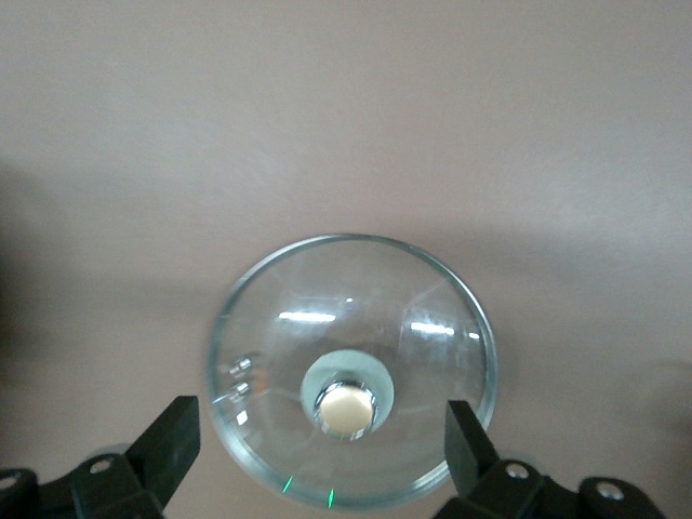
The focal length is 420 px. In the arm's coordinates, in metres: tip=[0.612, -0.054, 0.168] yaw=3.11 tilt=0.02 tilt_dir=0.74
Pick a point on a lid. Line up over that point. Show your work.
Lid: pixel (357, 315)
Spot straight below the gripper: (340, 317)
Error right in the image ≈ 0.014 m
Error up in the image ≈ 0.001 m
Image right, in the arm's axes = (cos(yaw), sin(yaw)) = (cos(3.11), sin(3.11)) = (-1.000, 0.032)
Image up, in the arm's axes = (-sin(yaw), cos(yaw)) = (-0.032, -1.000)
Move = error right * image right + error up * image up = 0.014 * (-1.000, 0.032) + 0.001 * (-0.032, -1.000) = (-0.014, -0.001) m
Goal = tip + move = (0.612, -0.054) + (-0.014, -0.001) = (0.598, -0.055) m
Distance to move = sqrt((-0.014)^2 + (-0.001)^2) = 0.014 m
Already lined up (within 0.02 m)? 0.014 < 0.02, so yes
